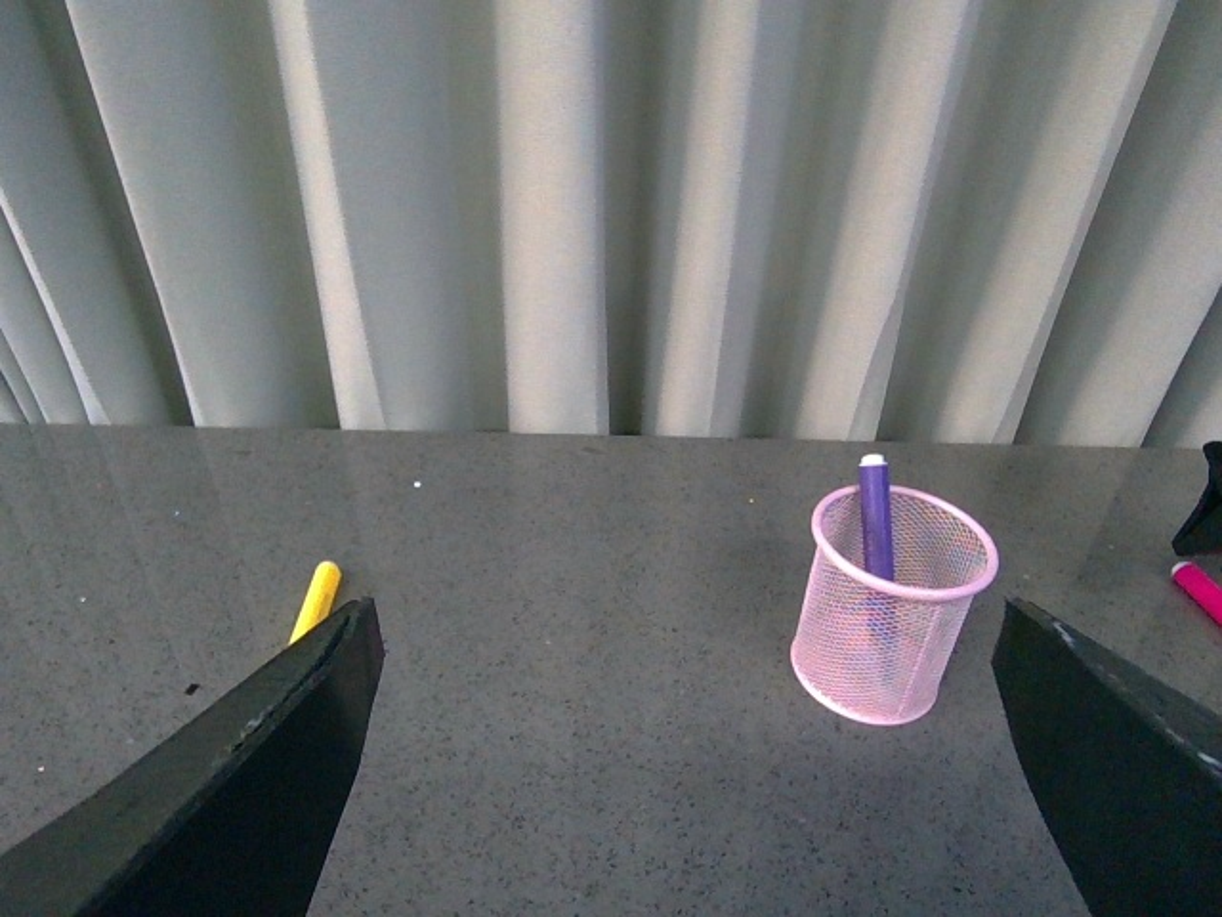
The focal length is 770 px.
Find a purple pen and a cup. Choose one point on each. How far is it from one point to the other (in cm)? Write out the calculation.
Purple pen: at (873, 516), depth ≈ 40.2 cm
Cup: at (900, 614), depth ≈ 35.6 cm
Offset across the image ≈ 4.3 cm
Depth offset = 40.2 − 35.6 = 4.6 cm
Distance = √(offset across the image² + depth offset²) = √(4.3² + 4.6²) = 6.3 cm
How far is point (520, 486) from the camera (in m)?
0.591
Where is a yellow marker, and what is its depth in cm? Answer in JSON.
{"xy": [314, 598], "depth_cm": 45.3}
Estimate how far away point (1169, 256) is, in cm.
59.3
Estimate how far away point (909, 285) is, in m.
0.602
